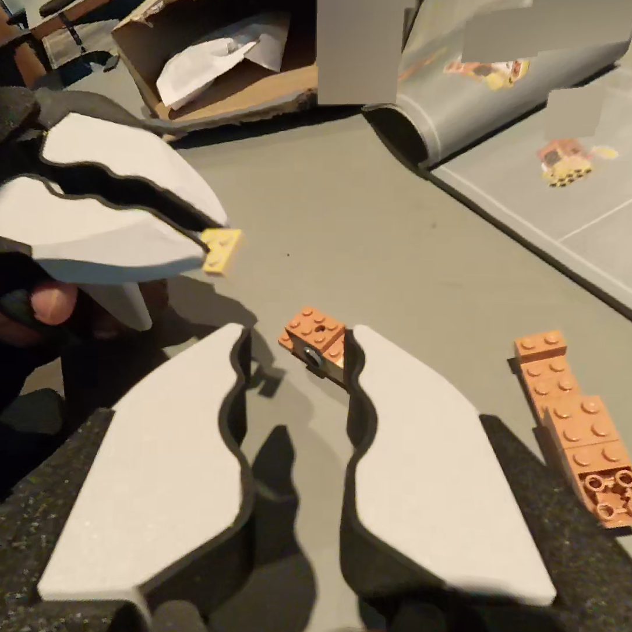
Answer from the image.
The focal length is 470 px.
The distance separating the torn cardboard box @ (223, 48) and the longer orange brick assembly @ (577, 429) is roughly forty-three centimetres.
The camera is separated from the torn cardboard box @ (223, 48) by forty-four centimetres.
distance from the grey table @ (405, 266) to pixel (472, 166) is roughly eight centimetres
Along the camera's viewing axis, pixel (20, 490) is seven centimetres out.
